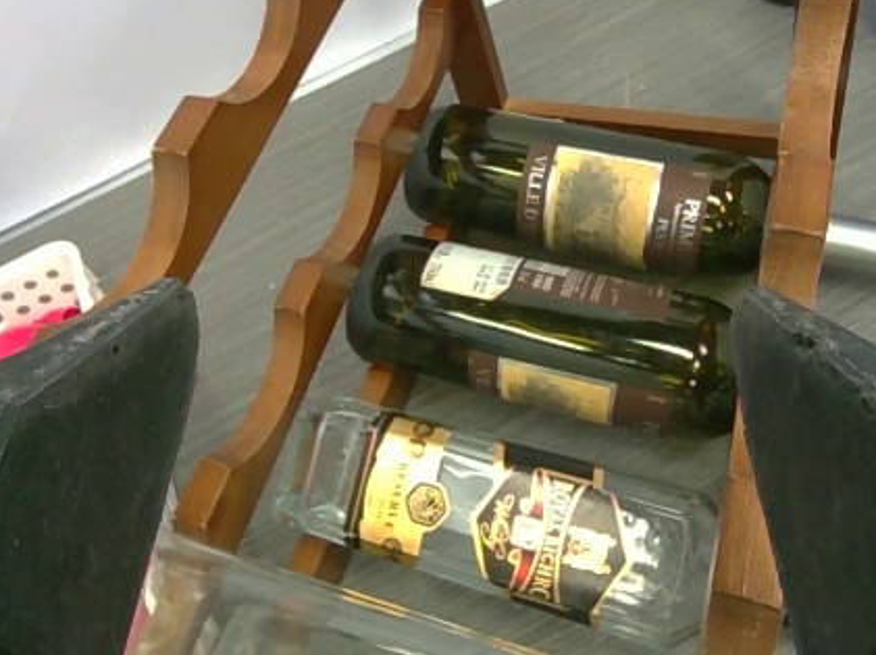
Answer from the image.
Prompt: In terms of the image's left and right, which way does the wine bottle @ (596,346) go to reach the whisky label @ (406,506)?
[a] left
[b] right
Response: a

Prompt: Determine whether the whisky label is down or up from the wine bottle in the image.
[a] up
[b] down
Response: b

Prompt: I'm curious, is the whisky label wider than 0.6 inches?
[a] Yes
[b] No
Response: a

